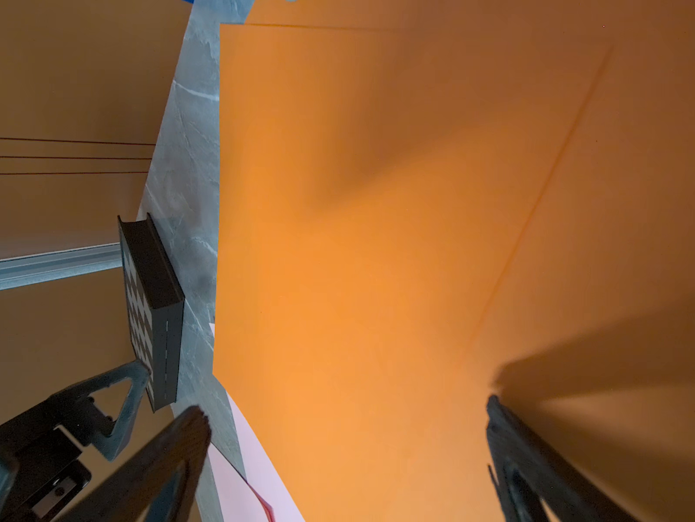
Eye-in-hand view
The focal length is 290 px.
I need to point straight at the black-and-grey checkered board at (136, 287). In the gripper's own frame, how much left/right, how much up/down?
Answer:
0.298 m to the left, 0.134 m down
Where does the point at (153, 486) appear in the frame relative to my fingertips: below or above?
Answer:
below
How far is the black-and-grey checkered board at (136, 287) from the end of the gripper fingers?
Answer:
0.433 m
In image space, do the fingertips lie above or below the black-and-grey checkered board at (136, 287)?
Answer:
below
